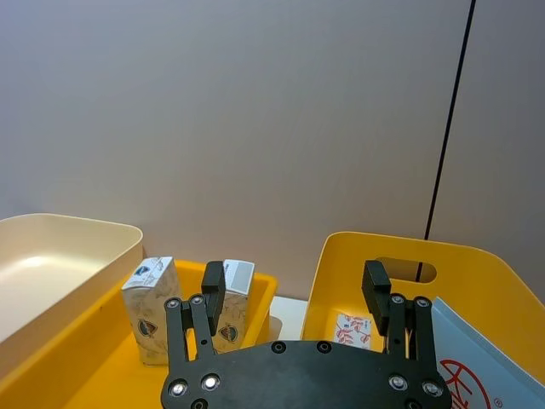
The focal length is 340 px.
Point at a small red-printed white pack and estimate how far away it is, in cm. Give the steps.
Pixel: (351, 331)
Opposite edges: (336, 328), (370, 334)
Size in the image = sqrt((370 - 336)^2 + (334 - 328)^2) = 35 px
Real size: about 4.4 cm
Distance from the camera = focal length * real size / size in the image = 340 * 4.4 / 35 = 42.7 cm
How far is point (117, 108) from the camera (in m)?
0.457
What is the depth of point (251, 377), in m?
0.111
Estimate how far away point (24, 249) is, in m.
0.544
